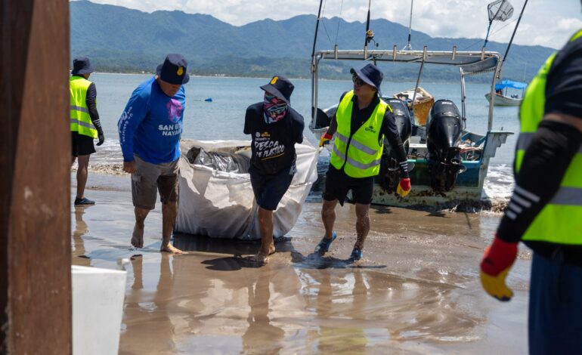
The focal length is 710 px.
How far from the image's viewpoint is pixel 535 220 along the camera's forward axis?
2.30 metres

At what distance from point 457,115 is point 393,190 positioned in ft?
5.28

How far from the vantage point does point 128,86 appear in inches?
3147

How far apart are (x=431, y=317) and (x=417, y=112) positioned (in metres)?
11.6

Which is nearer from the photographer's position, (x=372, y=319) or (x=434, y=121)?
(x=372, y=319)

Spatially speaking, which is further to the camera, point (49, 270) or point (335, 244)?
point (335, 244)

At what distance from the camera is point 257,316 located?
4.79m

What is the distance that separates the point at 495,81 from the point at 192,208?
6.19 metres

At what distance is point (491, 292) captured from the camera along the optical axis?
228 centimetres

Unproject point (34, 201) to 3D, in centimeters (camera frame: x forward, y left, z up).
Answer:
(216, 78, -7)

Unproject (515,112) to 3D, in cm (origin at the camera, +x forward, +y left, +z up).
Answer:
(6038, -1902, 555)

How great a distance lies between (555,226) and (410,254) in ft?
16.6

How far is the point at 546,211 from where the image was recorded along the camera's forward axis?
2.28 metres

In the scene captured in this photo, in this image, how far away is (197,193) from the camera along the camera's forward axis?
6.89m

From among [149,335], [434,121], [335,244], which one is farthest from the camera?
[434,121]

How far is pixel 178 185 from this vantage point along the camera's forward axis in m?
6.59

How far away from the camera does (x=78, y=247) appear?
645 centimetres

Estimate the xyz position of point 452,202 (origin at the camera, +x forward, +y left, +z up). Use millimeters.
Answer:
(10820, -2455, -374)

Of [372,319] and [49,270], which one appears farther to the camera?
[372,319]

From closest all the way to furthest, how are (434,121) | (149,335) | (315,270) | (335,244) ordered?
(149,335)
(315,270)
(335,244)
(434,121)

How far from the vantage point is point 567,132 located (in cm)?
211

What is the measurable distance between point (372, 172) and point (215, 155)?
186 cm

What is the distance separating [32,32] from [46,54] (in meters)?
0.08
